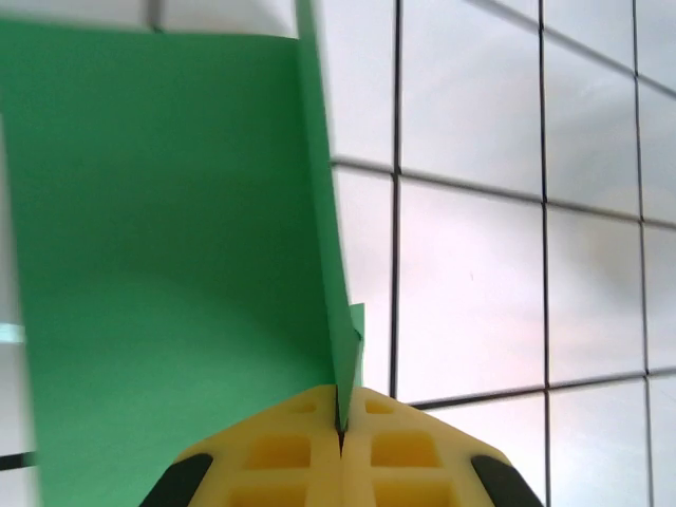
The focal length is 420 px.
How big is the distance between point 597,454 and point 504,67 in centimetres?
22.3

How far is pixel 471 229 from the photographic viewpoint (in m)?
0.200

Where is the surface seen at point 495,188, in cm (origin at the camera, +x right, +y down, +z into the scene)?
(8.0, -3.4, 21.0)

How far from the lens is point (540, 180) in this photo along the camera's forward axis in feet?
0.745

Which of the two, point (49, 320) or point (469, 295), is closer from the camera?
point (49, 320)

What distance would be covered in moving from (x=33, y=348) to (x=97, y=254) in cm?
3.1

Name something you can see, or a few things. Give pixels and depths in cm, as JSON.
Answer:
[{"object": "paper", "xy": [160, 265], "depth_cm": 13.1}]

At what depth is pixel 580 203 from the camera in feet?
0.798

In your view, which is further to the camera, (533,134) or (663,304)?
(663,304)

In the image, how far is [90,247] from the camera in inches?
4.85

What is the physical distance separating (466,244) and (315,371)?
9.6 centimetres

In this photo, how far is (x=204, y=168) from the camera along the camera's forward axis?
139 mm

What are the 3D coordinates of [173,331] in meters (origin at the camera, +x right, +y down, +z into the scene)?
(-0.051, 0.024, 0.132)

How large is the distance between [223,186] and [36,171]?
53 mm

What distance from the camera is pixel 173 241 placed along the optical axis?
0.438 ft

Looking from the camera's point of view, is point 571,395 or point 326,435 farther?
point 571,395

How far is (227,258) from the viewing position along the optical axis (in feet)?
0.462

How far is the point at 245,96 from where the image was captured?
0.484ft
